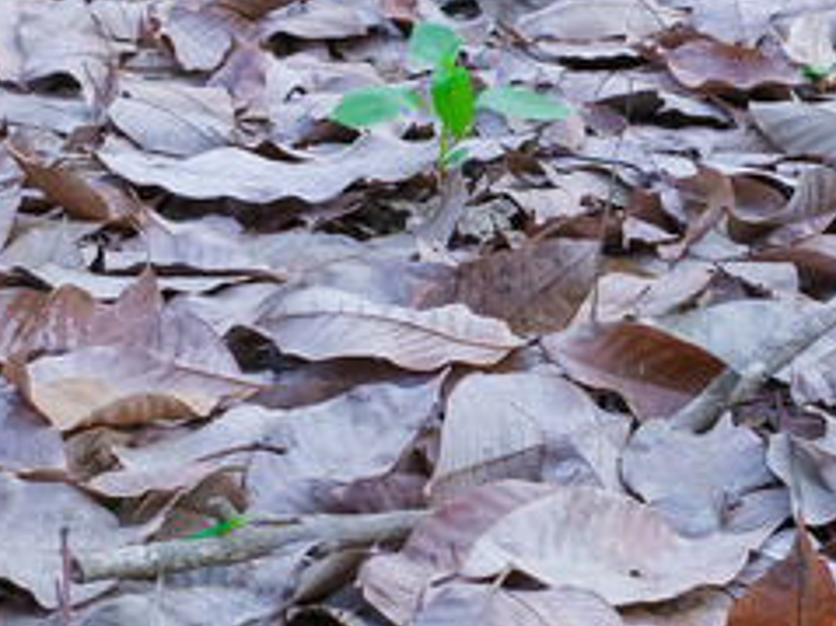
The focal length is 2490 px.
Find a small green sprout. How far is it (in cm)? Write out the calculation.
Position in the image: (445, 96)
Edge pixels: (344, 92), (564, 103)
Span in pixels = √((564 − 344)² + (103 − 92)²) = 220 px
Real span ≈ 9.1 cm
Depth = focal length × real span / span in pixels = 2490 × 9.1 / 220 = 103.0 cm
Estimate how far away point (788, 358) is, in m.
0.907
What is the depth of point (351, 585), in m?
0.822
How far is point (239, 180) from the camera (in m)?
1.073
